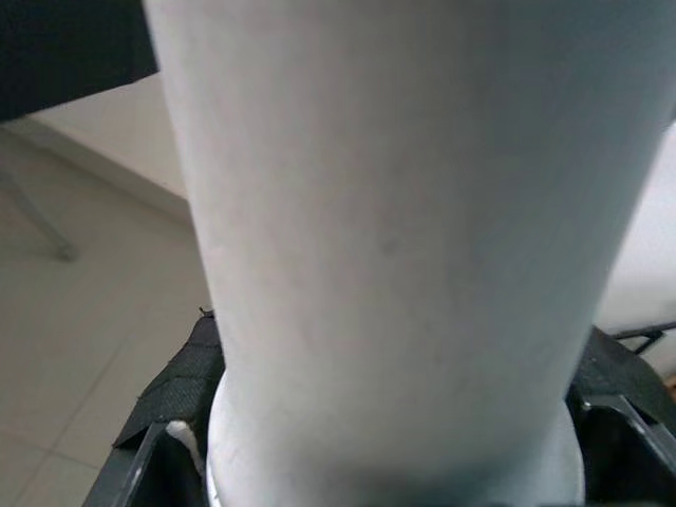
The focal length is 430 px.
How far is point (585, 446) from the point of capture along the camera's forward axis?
2.68 inches

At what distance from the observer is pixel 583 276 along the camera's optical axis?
0.182ft

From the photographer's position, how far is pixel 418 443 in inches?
2.41

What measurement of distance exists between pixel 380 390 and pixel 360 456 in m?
0.012

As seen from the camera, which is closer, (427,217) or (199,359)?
(427,217)

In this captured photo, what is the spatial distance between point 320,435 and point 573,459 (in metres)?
0.041

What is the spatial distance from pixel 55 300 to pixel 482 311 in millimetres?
999

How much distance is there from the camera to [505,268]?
52 millimetres

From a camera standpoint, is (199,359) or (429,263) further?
(199,359)

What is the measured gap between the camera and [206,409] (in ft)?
0.217

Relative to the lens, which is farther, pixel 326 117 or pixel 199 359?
pixel 199 359

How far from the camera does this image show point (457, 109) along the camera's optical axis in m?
0.046

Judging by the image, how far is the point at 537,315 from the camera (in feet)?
0.182

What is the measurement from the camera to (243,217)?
53 mm

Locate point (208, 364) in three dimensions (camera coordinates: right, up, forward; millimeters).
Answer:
(-22, -19, 73)

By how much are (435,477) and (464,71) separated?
0.183 feet

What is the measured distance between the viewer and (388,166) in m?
0.047

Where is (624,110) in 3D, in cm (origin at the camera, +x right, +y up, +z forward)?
(3.0, 1.5, 4.5)

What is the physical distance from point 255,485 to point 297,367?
0.020 meters

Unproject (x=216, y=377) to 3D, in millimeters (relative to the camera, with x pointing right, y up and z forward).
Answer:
(-20, -20, 70)

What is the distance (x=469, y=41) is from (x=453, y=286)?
2.7 cm
